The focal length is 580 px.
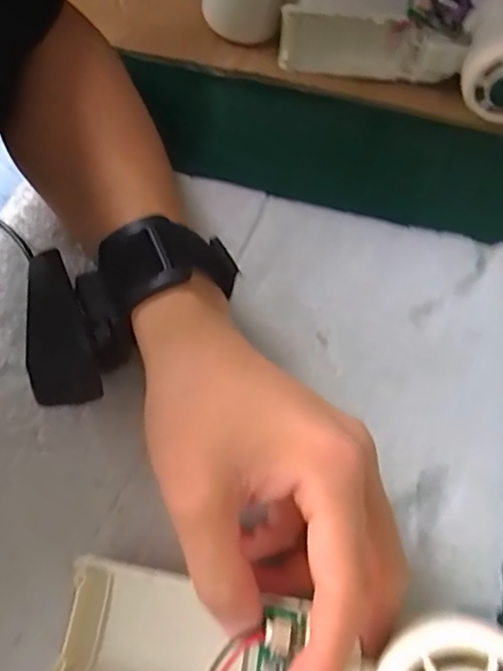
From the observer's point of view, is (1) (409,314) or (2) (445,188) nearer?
(1) (409,314)

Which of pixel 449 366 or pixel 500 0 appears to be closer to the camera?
pixel 449 366

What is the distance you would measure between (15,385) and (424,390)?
189 mm

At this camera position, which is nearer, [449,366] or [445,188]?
[449,366]

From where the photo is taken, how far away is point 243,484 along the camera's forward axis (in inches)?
7.72

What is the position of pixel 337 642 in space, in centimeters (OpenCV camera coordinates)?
(2.6, 9.3, 18.7)

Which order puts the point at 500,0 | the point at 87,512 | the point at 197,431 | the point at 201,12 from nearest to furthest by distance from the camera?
1. the point at 197,431
2. the point at 87,512
3. the point at 500,0
4. the point at 201,12

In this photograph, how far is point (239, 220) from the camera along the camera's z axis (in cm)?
31.2

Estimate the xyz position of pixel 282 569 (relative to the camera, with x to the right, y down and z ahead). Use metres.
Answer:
(0.011, 0.089, 0.232)

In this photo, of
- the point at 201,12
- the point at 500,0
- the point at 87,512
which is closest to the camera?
the point at 87,512

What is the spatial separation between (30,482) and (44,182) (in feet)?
0.492

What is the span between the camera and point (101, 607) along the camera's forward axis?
229mm

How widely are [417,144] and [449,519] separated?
0.227m

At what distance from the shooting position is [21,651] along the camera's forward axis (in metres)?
0.225

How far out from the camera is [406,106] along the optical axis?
0.367 metres

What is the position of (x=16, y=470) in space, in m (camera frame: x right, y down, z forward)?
(-0.101, 0.057, 0.250)

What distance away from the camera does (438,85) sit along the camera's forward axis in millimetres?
362

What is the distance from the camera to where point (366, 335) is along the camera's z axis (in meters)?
0.286

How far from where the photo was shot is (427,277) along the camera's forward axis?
0.297 m

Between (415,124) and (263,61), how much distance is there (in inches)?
4.22

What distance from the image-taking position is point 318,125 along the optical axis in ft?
1.241
